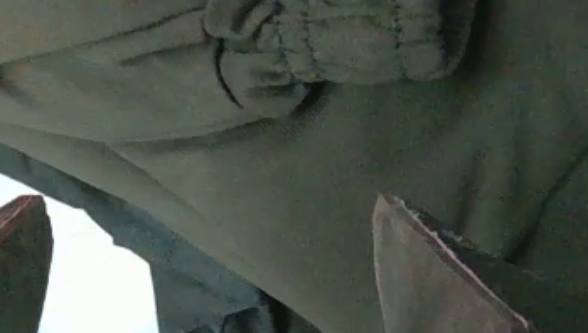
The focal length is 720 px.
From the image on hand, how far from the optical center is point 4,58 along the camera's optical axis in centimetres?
17.9

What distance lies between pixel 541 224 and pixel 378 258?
5.6cm

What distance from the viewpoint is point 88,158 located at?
0.211 m

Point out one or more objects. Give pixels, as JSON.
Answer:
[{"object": "dark garment", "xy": [450, 63]}]

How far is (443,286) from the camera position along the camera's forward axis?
10.5 centimetres

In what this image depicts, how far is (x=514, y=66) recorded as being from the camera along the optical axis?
181mm

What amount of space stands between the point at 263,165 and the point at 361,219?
30 mm

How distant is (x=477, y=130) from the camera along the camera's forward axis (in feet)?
0.600

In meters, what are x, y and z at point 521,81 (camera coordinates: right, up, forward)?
(0.054, 0.021, 0.180)

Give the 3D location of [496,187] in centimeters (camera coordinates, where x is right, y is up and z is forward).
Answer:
(4.8, -0.5, 18.3)

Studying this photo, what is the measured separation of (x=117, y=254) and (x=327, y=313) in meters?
0.100

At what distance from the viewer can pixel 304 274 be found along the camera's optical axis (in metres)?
0.202

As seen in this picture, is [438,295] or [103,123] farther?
[103,123]

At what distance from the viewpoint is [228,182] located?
20.0 centimetres

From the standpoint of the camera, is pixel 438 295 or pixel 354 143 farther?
pixel 354 143

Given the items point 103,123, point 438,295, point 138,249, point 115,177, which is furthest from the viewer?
point 138,249

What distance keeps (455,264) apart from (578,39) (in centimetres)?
9.9

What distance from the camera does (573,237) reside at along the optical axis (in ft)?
0.578
